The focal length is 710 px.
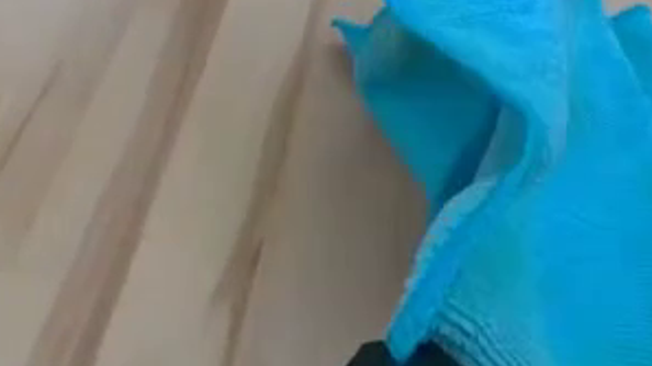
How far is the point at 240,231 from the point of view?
267 millimetres

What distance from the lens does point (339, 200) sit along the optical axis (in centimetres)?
27.2

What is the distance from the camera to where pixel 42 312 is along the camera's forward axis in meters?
0.252

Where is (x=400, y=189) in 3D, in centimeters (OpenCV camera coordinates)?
(2.8, 0.3, 27.3)

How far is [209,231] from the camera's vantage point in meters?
0.269

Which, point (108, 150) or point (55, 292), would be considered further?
point (108, 150)

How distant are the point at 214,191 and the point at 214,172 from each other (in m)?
0.010

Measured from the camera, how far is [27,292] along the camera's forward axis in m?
0.258

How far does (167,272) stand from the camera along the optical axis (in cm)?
25.8

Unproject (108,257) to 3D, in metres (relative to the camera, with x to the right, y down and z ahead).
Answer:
(-0.081, 0.028, 0.264)

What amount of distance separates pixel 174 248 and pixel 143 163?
0.156 ft

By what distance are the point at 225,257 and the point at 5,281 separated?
8.3 centimetres

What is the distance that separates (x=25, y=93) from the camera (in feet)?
1.079

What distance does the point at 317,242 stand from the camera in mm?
261

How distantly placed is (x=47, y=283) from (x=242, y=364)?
0.083 metres

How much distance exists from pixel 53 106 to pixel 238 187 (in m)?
0.102

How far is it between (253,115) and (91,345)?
0.118m

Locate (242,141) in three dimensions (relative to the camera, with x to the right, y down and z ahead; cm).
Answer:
(-3.4, -1.6, 29.7)

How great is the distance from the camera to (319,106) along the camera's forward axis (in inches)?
12.04
